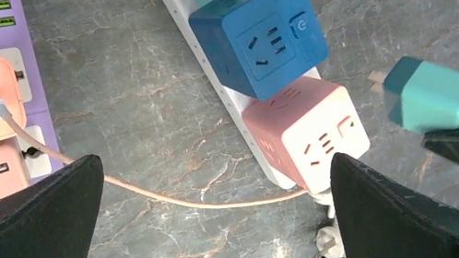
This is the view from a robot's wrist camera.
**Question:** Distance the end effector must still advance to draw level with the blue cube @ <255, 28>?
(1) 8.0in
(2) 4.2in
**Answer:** (2) 4.2in

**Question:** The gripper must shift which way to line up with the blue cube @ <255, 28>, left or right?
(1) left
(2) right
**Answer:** (2) right

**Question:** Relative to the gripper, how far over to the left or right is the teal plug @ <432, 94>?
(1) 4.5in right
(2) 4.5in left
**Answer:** (1) 4.5in right

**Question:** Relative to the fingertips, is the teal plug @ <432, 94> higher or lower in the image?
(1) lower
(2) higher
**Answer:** (2) higher

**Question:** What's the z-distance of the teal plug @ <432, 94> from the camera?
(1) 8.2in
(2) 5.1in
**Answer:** (1) 8.2in

